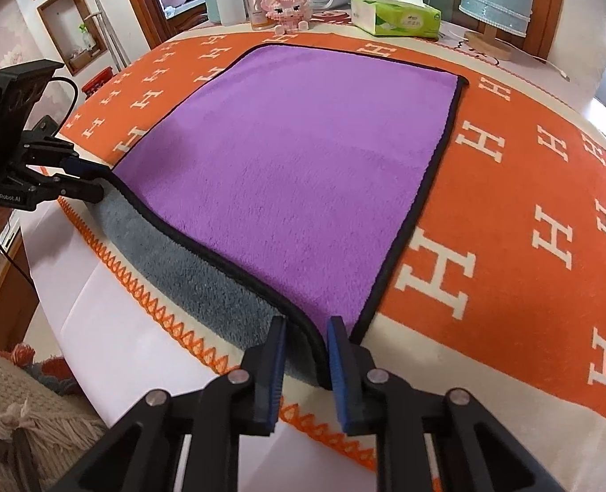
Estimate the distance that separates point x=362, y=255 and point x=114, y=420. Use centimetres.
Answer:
Roughly 21 cm
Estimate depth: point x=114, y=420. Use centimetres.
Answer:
Roughly 13 cm
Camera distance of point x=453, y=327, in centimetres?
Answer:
Roughly 13 cm
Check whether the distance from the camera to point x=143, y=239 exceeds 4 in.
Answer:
Yes
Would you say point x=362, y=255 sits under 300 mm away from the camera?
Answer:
Yes
